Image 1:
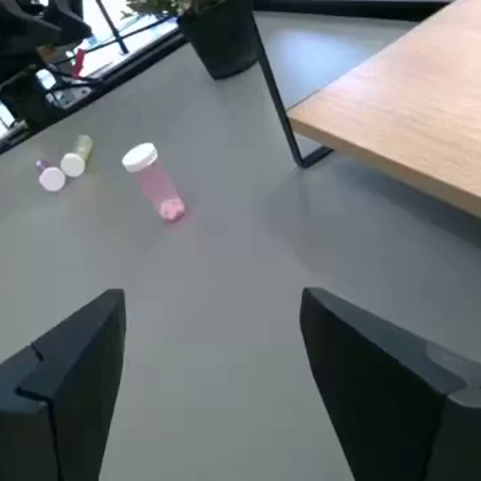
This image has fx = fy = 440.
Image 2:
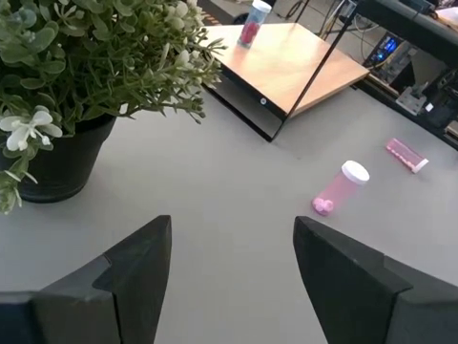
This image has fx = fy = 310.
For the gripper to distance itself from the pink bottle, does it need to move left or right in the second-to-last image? right
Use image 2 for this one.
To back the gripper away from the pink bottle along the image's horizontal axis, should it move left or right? left
